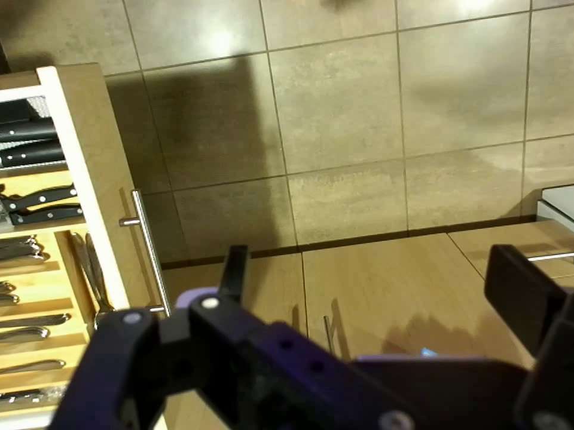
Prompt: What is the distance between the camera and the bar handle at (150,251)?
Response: 55.4 cm, roughly.

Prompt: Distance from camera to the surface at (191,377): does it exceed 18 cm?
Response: no

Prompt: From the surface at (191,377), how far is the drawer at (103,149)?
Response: Looks like 47.2 cm.

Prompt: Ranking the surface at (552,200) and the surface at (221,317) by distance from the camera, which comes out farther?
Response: It's the surface at (552,200).

